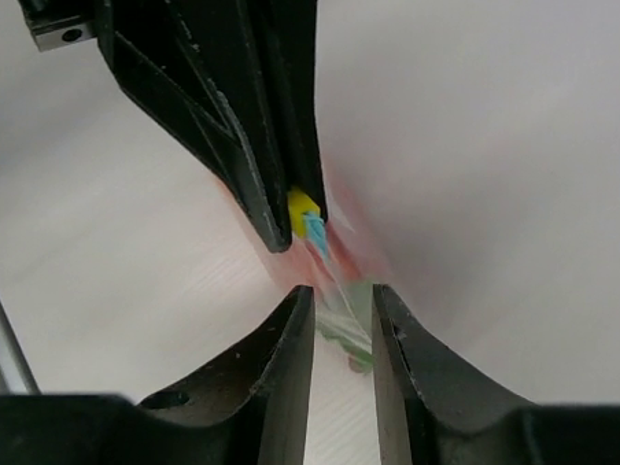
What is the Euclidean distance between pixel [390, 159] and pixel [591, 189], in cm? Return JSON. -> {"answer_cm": 14.2}
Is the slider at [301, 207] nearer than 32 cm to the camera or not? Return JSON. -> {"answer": true}
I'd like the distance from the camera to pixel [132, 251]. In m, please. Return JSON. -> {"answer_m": 0.401}
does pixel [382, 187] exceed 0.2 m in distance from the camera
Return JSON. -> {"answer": true}
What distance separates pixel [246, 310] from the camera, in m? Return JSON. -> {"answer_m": 0.365}
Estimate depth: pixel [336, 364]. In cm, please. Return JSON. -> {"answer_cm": 33.9}
